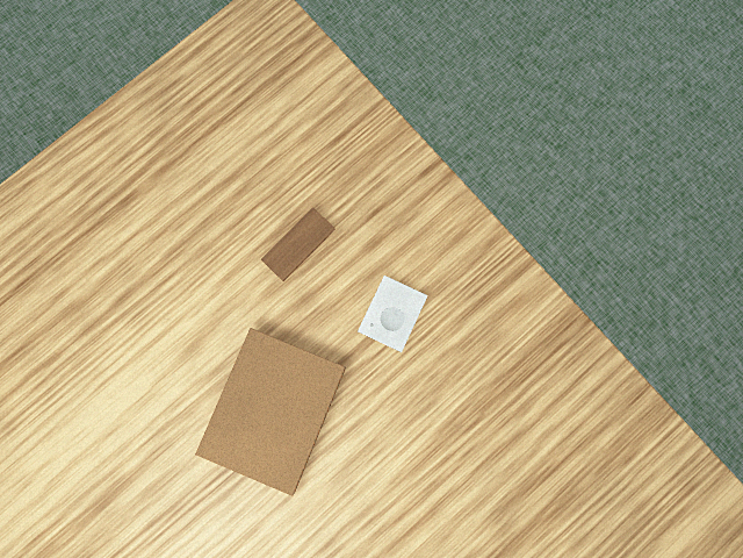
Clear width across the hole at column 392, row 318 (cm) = 2.7
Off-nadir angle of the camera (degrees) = 9
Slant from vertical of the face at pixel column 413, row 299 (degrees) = 90
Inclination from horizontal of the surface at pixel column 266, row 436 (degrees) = 0
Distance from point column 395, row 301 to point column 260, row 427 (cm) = 19.6
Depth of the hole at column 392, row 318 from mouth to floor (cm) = 0.5
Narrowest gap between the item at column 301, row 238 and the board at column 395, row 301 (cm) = 7.7
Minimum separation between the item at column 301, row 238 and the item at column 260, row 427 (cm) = 6.1
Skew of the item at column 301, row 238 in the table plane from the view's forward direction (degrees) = 44
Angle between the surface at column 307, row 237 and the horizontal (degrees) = 0
